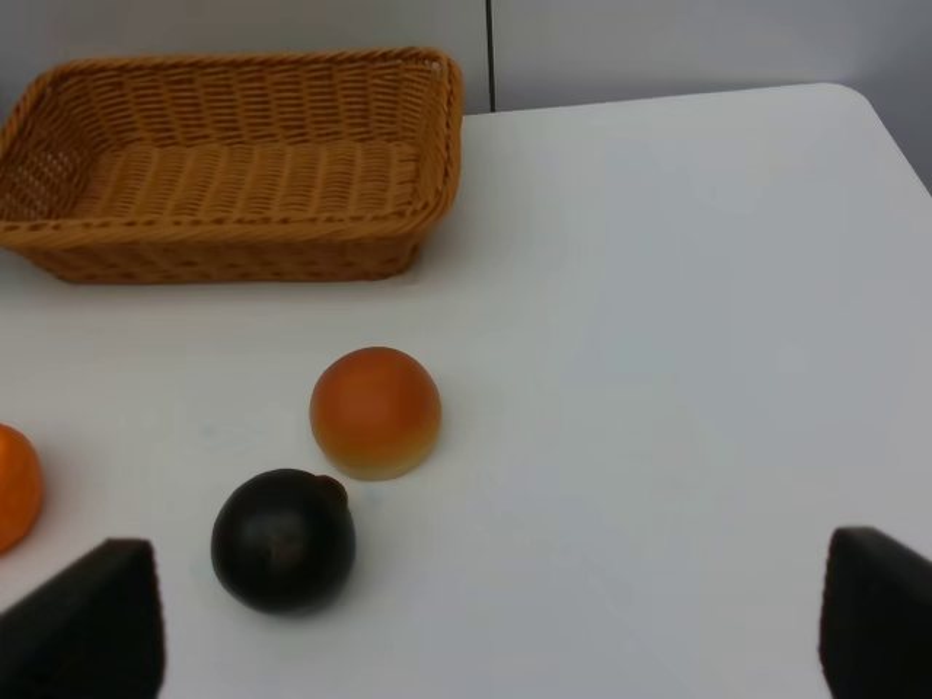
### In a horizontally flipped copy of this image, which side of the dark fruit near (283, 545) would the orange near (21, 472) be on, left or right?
right

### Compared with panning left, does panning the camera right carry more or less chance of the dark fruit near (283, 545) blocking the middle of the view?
less

